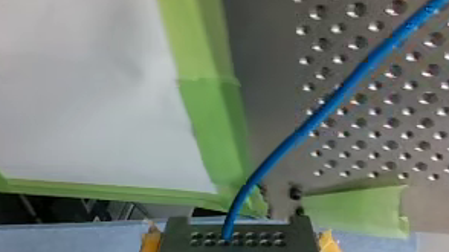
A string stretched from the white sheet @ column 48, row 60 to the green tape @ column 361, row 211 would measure 264 mm.
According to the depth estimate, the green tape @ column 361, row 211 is 361 mm from the camera.
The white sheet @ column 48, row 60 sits 342 mm from the camera.
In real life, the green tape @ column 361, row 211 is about 75 mm long.
